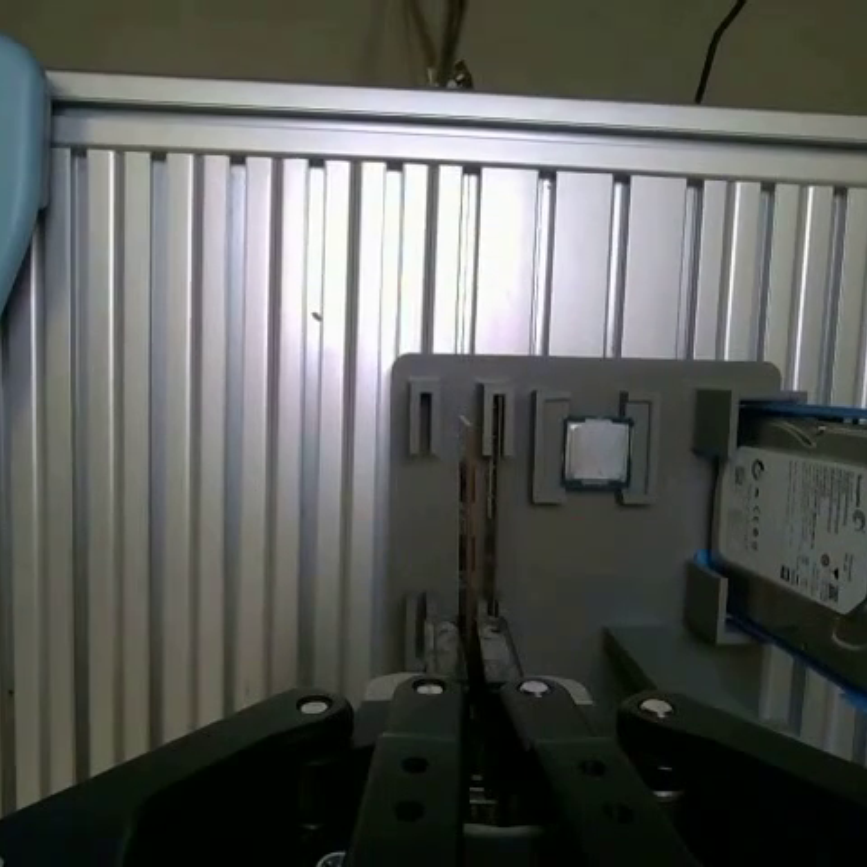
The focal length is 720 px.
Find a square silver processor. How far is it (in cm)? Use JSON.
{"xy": [595, 443], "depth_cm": 35.9}
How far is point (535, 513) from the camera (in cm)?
37.3
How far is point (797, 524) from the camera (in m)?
0.300
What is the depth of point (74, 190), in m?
0.360
